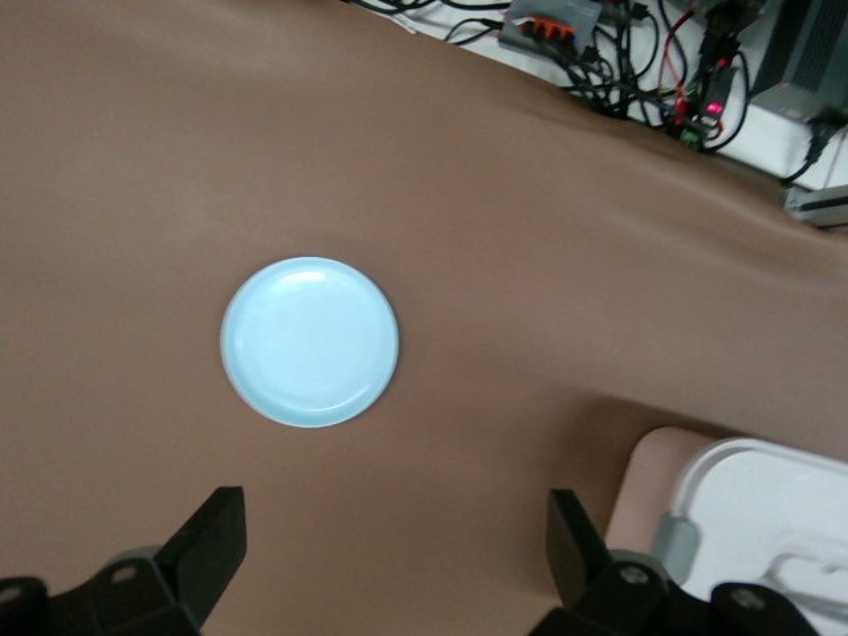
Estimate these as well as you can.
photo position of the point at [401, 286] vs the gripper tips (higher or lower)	higher
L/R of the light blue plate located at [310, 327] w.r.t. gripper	left
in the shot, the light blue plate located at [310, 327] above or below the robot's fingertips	above
